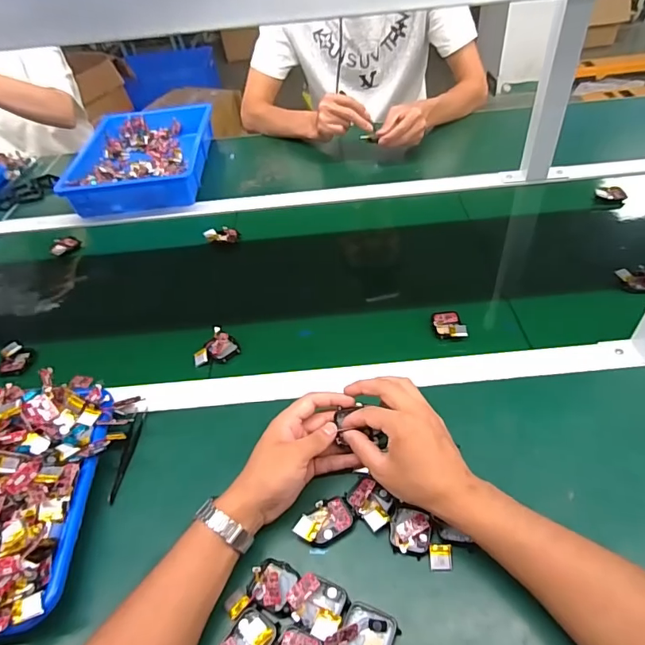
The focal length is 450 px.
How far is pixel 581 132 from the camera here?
85.05 inches

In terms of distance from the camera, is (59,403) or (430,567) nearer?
(430,567)

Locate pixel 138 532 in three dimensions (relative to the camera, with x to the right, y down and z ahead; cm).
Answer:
(-19.2, 22.3, 47.9)

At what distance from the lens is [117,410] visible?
20.64 inches

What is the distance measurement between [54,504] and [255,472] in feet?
0.66

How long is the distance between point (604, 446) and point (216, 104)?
7.974 feet

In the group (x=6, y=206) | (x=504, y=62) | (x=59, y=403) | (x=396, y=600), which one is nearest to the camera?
(x=396, y=600)

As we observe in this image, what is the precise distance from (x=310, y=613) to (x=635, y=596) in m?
0.25

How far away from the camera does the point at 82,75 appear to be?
2268 millimetres

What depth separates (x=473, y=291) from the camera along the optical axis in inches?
42.58

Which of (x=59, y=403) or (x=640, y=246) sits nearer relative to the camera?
(x=59, y=403)

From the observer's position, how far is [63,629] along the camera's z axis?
16.24 inches

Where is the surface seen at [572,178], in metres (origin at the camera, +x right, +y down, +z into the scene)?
(0.442, -0.251, 0.790)

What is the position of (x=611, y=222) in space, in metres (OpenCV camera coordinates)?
(0.484, -0.164, 0.741)

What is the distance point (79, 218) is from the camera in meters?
0.87

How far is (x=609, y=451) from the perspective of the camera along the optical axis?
0.43 meters

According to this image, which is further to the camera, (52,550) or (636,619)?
(52,550)

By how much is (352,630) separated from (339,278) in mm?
1005

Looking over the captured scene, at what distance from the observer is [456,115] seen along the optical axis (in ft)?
3.30

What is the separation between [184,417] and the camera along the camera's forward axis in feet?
1.85

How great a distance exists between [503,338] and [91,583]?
1.713 feet

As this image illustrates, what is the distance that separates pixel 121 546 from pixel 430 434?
33.5 cm

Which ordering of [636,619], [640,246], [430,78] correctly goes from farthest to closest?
[430,78] → [640,246] → [636,619]
